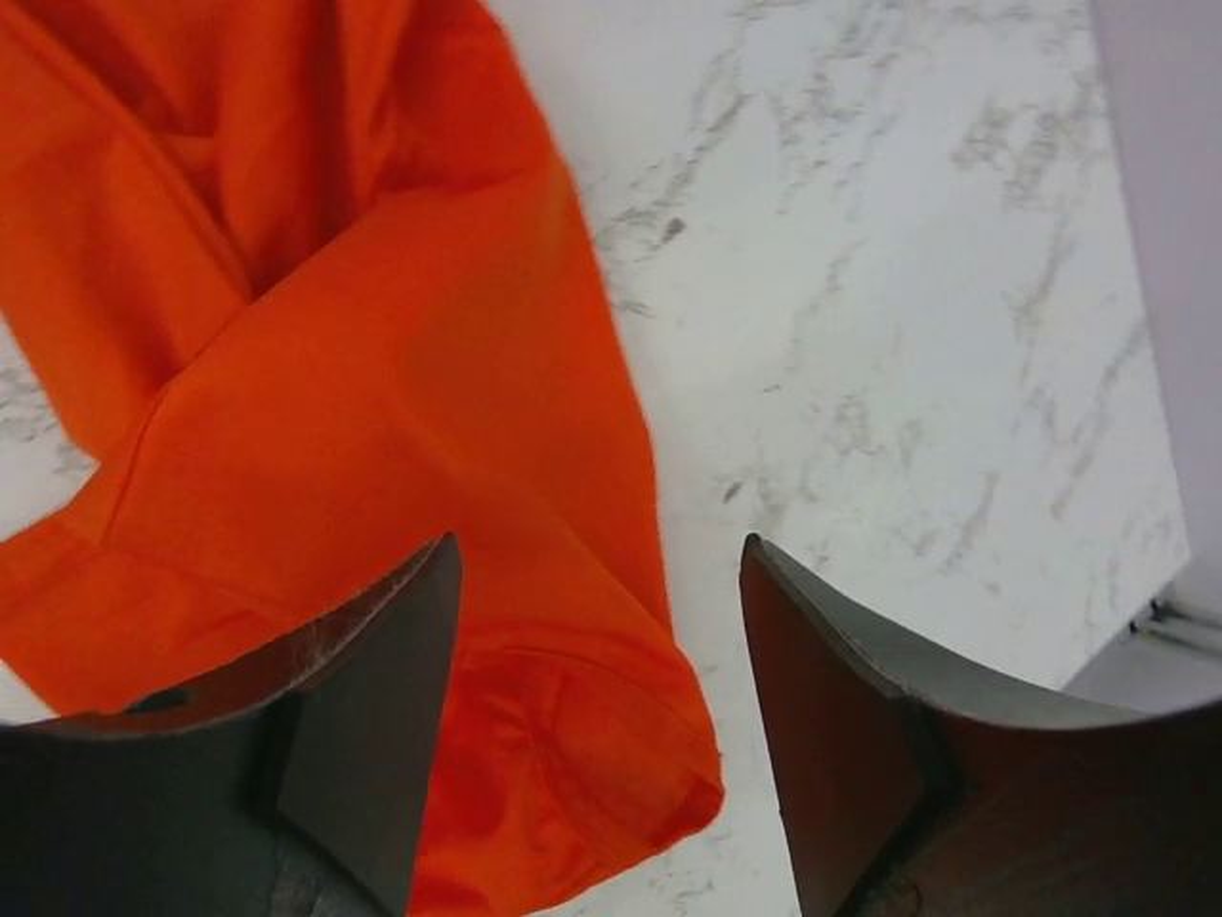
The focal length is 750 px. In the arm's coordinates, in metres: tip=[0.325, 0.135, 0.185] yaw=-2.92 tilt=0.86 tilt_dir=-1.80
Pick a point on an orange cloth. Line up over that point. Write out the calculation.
Orange cloth: at (302, 295)
Going straight down, the gripper lands at: (449, 490)
Error right in the picture ≈ -0.041 m
Error up in the picture ≈ 0.062 m
Picture right, in the arm's axes = (cos(yaw), sin(yaw)) = (cos(-2.92), sin(-2.92)) = (-0.976, -0.220)
Picture up, in the arm's axes = (-sin(yaw), cos(yaw)) = (0.220, -0.976)
Move = error right * picture right + error up * picture up = -0.041 * (-0.976, -0.220) + 0.062 * (0.220, -0.976) = (0.054, -0.051) m
New position = tip + move = (0.325, 0.135) + (0.054, -0.051) = (0.379, 0.084) m
Length of the move = sqrt(0.054^2 + (-0.051)^2) = 0.074 m
Lined up to begin with (within 0.02 m)? 0.074 >= 0.02, so no
